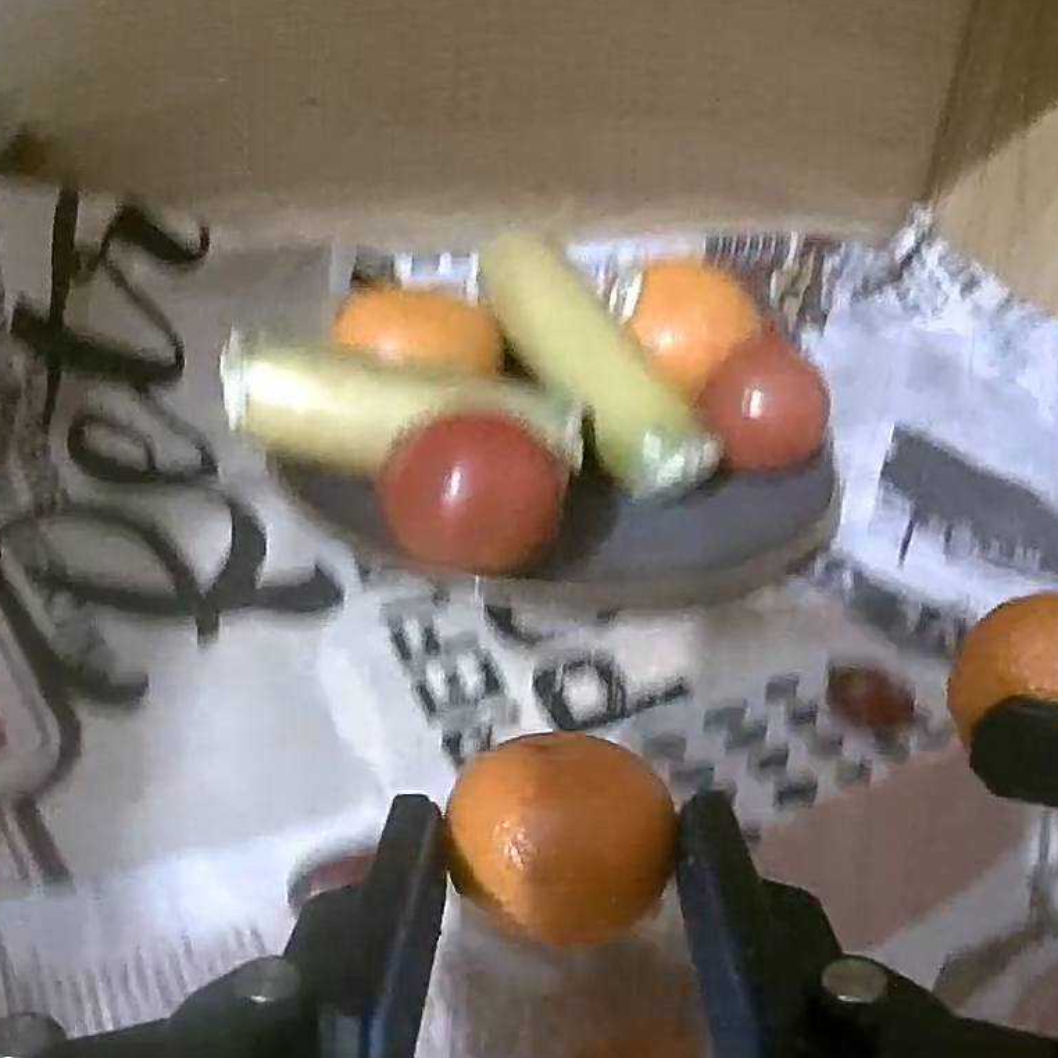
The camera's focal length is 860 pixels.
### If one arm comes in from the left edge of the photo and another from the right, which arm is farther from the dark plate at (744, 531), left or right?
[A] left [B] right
[A]

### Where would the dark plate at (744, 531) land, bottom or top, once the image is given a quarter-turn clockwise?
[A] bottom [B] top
[A]

